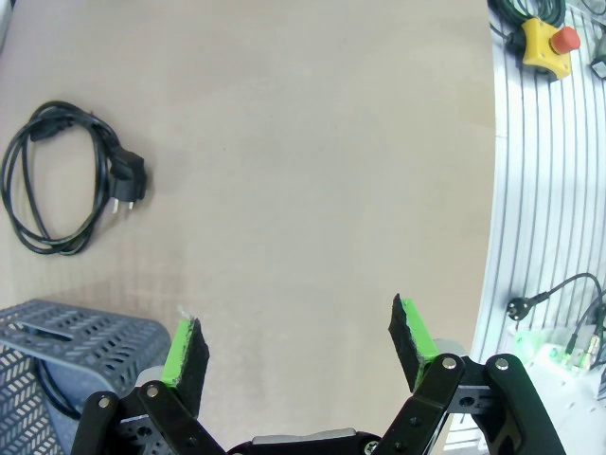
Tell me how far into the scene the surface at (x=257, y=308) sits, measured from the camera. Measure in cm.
30.9
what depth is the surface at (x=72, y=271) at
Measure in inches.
12.1
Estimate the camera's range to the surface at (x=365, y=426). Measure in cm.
32.4
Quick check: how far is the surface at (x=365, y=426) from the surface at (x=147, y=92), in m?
0.404
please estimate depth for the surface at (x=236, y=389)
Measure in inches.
12.6
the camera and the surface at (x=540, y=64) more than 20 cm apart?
yes
